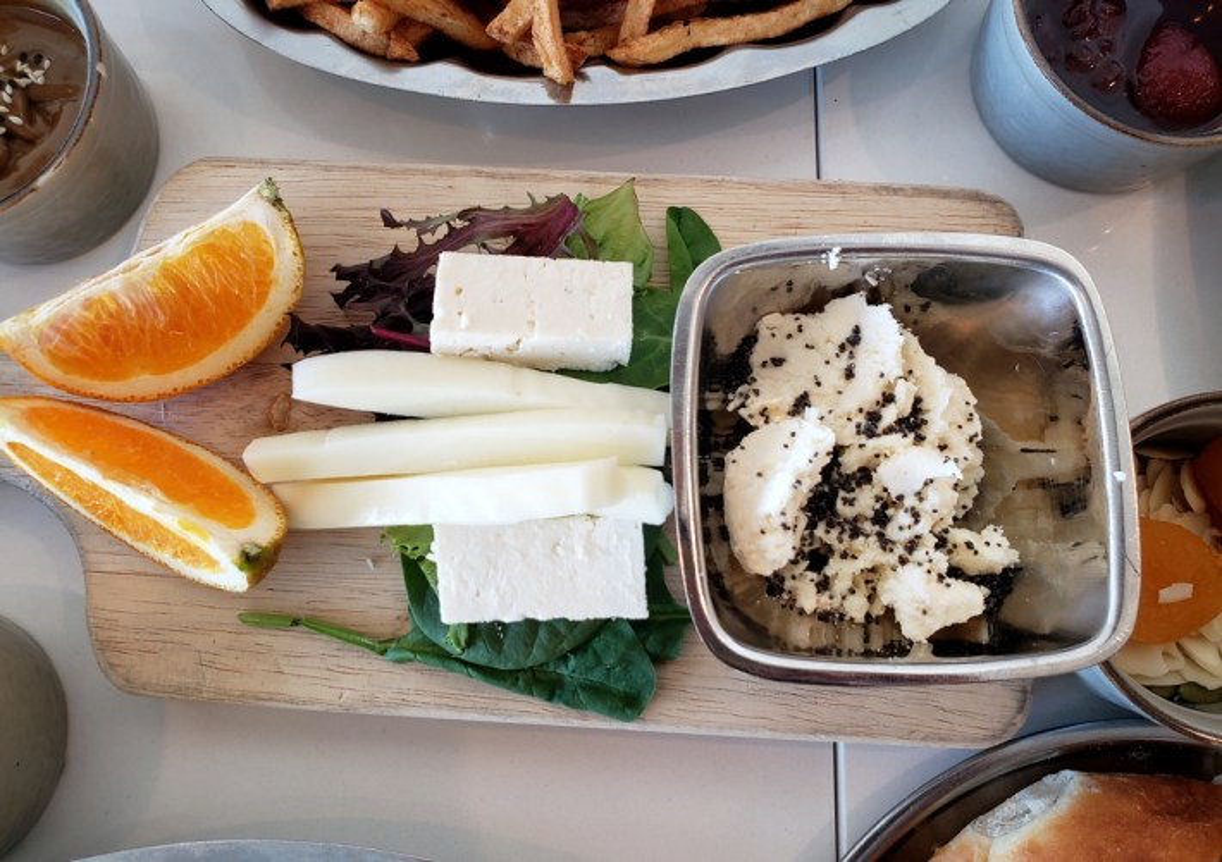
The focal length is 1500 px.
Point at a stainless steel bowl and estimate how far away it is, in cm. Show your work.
Pixel: (1012, 382)
Opposite edges: (706, 262), (1133, 592)
Apparent size = sqrt((1133 - 706)^2 + (592 - 262)^2) = 540 px
Actual size: about 13.2 cm
Distance from the camera = focal length * actual size / apparent size = 1500 * 13.2 / 540 = 36.7 cm
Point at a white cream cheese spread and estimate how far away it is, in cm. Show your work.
Pixel: (859, 474)
Opposite edges: (797, 315), (921, 639)
Apparent size = sqrt((921 - 797)^2 + (639 - 315)^2) = 347 px
Actual size: about 8.7 cm
Distance from the camera = focal length * actual size / apparent size = 1500 * 8.7 / 347 = 37.6 cm
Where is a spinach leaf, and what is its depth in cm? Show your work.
Pixel: (561, 678)
Opposite edges: (386, 654), (654, 682)
Apparent size = sqrt((654 - 386)^2 + (682 - 654)^2) = 269 px
Actual size: about 7.1 cm
Distance from the camera = focal length * actual size / apparent size = 1500 * 7.1 / 269 = 39.6 cm
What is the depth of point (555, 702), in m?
0.40
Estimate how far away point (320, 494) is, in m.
0.40
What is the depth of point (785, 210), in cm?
42.4
